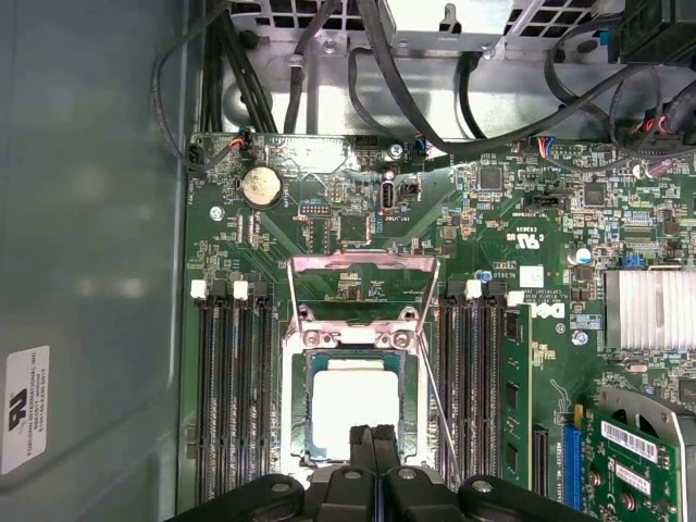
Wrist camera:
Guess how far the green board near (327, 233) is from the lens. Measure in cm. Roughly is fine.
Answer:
approximately 23 cm
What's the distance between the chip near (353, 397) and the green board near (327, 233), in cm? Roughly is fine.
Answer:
approximately 9 cm
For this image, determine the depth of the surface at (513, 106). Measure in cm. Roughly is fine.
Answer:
approximately 25 cm
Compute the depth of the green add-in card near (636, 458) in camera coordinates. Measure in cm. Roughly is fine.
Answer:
approximately 18 cm
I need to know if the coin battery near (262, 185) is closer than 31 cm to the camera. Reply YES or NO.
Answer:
YES
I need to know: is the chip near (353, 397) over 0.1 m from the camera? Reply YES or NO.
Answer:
YES
